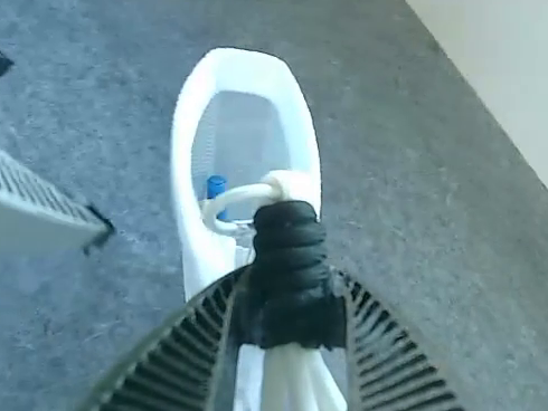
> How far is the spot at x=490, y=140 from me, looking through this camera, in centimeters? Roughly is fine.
roughly 49 centimeters
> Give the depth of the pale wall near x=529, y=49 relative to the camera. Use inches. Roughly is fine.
roughly 18 inches
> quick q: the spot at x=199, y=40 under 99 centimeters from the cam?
yep
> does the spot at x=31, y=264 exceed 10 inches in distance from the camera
yep
